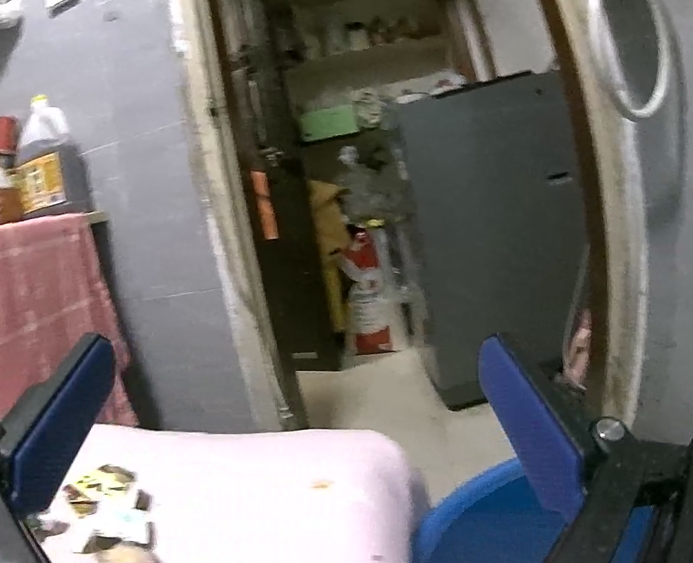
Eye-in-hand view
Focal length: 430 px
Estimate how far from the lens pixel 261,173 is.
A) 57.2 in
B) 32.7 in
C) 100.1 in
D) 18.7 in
A)
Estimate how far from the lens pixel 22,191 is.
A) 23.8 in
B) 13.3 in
A)
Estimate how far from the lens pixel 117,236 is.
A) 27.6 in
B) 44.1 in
A)
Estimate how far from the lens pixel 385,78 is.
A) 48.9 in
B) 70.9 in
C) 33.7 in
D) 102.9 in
B)
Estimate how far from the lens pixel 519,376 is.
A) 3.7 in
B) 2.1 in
A)
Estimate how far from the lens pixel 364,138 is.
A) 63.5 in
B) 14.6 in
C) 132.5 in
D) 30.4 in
A)
